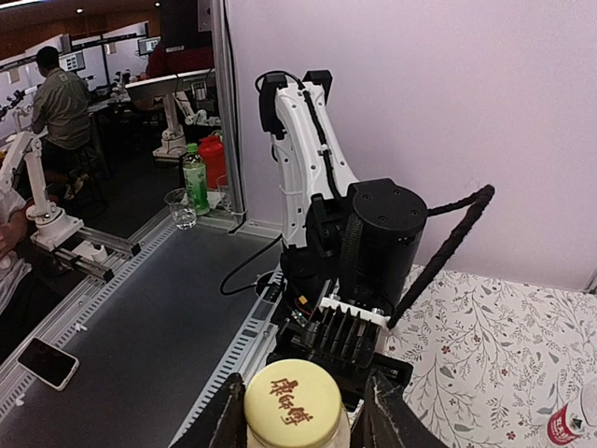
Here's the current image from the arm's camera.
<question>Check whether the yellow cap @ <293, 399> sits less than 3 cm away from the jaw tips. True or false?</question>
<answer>true</answer>
